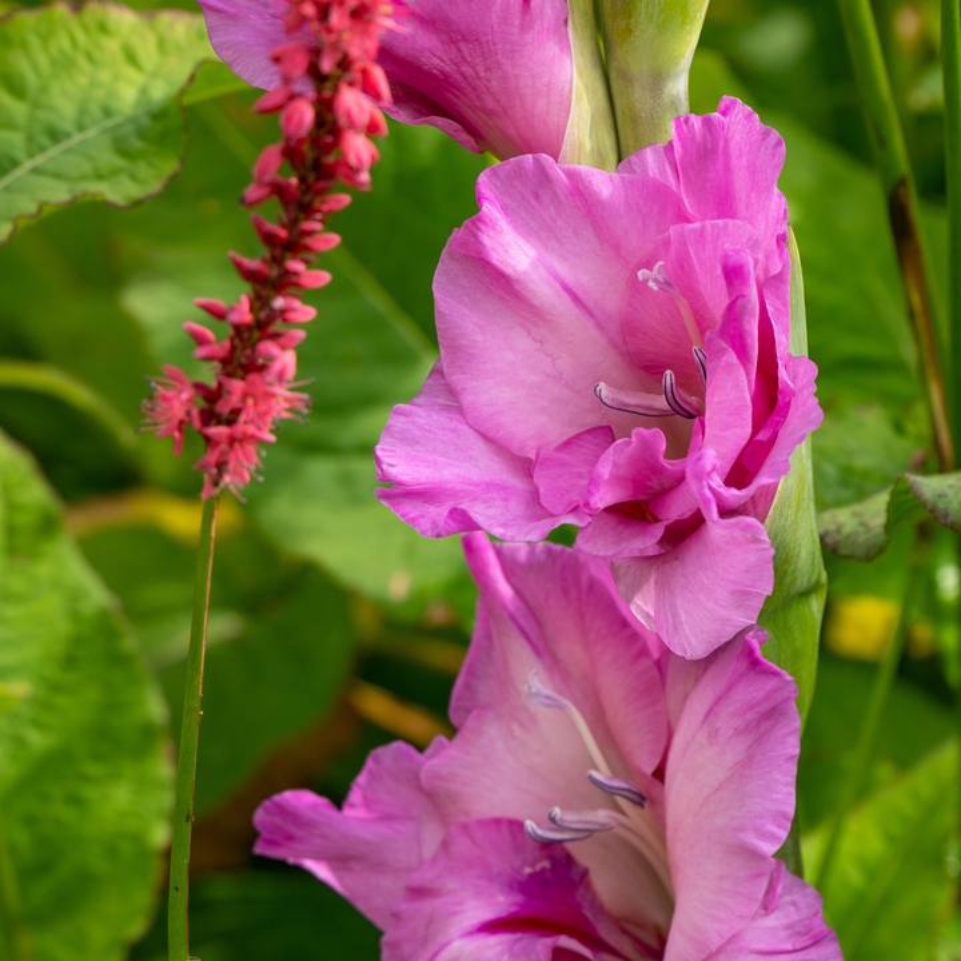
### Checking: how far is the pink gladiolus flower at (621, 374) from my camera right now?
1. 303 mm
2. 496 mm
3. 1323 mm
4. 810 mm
1.

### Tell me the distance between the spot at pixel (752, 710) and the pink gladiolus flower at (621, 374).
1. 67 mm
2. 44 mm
1.

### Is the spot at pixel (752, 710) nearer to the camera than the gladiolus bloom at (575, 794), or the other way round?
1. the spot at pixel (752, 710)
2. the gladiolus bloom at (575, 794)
1.

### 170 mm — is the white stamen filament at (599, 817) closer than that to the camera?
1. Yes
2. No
2.

